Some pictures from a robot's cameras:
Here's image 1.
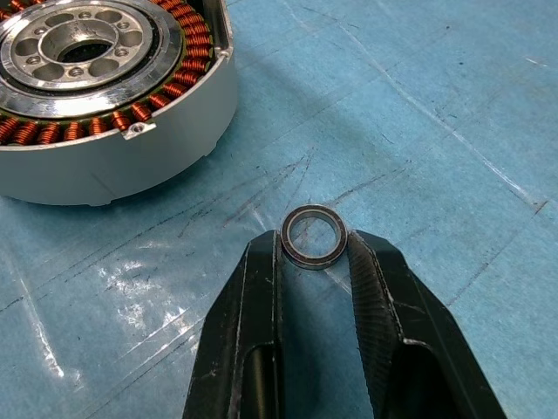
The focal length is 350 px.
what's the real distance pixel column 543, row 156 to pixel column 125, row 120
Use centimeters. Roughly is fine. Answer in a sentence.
The segment joining pixel column 543, row 156 and pixel column 125, row 120 has a length of 15cm.
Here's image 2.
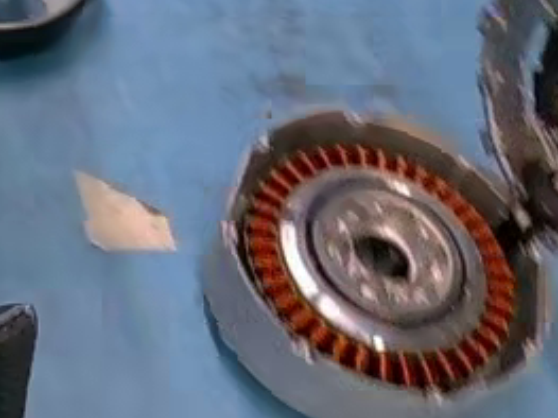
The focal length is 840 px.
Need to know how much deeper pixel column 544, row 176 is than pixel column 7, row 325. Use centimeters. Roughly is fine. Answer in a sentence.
From the camera, pixel column 544, row 176 is more distant than pixel column 7, row 325 by 14cm.
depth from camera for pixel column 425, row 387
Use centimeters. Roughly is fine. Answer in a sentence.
The distance between the lens and pixel column 425, row 387 is 20cm.
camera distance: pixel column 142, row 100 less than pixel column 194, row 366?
Nope
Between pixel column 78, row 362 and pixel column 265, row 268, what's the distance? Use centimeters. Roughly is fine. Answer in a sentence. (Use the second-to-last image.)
distance from pixel column 78, row 362 to pixel column 265, row 268 is roughly 6cm
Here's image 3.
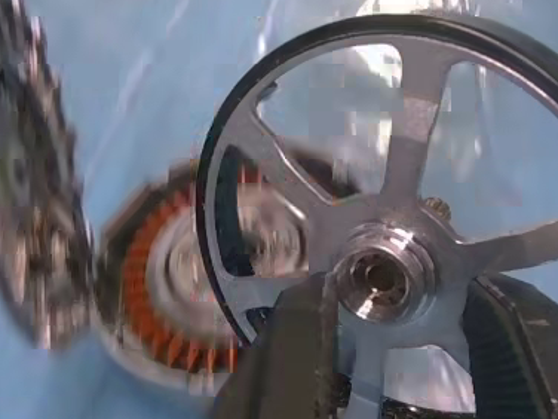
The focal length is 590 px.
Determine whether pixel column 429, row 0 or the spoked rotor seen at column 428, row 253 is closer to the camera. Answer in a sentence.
For pixel column 429, row 0 versus the spoked rotor seen at column 428, row 253, closer to the camera is the spoked rotor seen at column 428, row 253.
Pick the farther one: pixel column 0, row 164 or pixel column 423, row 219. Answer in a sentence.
Of pixel column 0, row 164 and pixel column 423, row 219, the one with the larger depth is pixel column 0, row 164.
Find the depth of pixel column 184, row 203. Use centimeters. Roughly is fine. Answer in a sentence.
The distance between the lens and pixel column 184, row 203 is 20cm.
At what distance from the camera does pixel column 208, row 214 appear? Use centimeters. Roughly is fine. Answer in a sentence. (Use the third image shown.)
Along the camera's viewing axis, pixel column 208, row 214 is 12cm out.
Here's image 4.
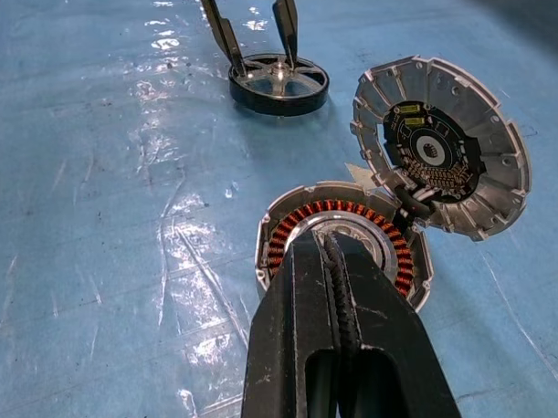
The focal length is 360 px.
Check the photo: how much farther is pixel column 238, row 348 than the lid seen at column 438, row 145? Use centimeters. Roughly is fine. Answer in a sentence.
The offset in depth of pixel column 238, row 348 relative to the lid seen at column 438, row 145 is 3cm.
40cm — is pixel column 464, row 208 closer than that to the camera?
Yep
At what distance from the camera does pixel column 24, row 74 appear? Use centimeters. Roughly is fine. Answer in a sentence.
Along the camera's viewing axis, pixel column 24, row 74 is 33cm out.
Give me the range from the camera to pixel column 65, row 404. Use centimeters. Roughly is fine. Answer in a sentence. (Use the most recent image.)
In camera coordinates, pixel column 65, row 404 has a depth of 17cm.
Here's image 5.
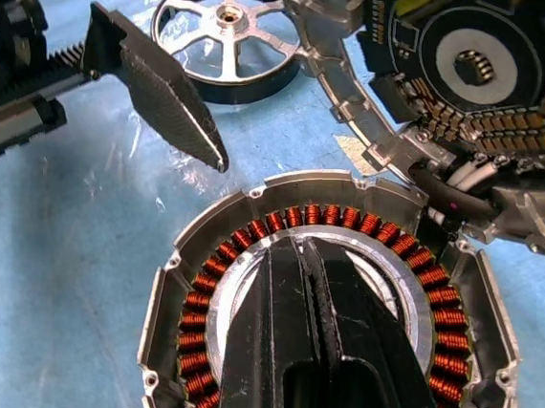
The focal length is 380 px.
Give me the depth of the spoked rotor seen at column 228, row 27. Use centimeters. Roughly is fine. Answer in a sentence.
The estimated depth of the spoked rotor seen at column 228, row 27 from the camera is 20cm.
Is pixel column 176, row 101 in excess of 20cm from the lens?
Nope
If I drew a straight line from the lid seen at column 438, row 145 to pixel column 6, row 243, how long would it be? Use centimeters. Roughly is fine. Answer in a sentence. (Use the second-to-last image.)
The distance separating the lid seen at column 438, row 145 and pixel column 6, row 243 is roughly 25cm.
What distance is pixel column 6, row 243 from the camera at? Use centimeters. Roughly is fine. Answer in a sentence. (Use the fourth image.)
From where the picture was taken, pixel column 6, row 243 is about 22cm away.
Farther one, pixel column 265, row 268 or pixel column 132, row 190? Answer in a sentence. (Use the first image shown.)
Of the two, pixel column 265, row 268 and pixel column 132, row 190, the farther is pixel column 132, row 190.
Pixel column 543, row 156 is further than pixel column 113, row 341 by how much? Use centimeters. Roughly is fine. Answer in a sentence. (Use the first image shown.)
The additional distance from the camera to pixel column 543, row 156, beyond pixel column 113, row 341, is 4cm.
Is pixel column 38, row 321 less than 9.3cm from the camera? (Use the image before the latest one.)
Nope
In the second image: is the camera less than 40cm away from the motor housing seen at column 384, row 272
Yep
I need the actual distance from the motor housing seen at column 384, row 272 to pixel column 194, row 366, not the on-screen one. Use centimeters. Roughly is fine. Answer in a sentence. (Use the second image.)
The distance of the motor housing seen at column 384, row 272 from pixel column 194, row 366 is about 6cm.
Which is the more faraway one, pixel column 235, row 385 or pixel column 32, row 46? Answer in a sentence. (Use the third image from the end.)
Of pixel column 235, row 385 and pixel column 32, row 46, the one farther from the camera is pixel column 32, row 46.
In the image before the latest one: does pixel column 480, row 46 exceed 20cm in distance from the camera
Yep
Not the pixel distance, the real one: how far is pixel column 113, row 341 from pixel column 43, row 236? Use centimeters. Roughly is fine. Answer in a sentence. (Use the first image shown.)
The distance from pixel column 113, row 341 to pixel column 43, row 236 is 4cm.
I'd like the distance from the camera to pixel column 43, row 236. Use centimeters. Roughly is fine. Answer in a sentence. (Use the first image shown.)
The camera depth at pixel column 43, row 236 is 11cm.
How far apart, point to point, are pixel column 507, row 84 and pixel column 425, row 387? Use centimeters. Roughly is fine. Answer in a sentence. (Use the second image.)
A straight line from pixel column 507, row 84 to pixel column 425, row 387 would be 9cm long.
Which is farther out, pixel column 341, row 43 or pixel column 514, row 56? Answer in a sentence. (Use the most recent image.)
Of pixel column 341, row 43 and pixel column 514, row 56, the one farther from the camera is pixel column 341, row 43.
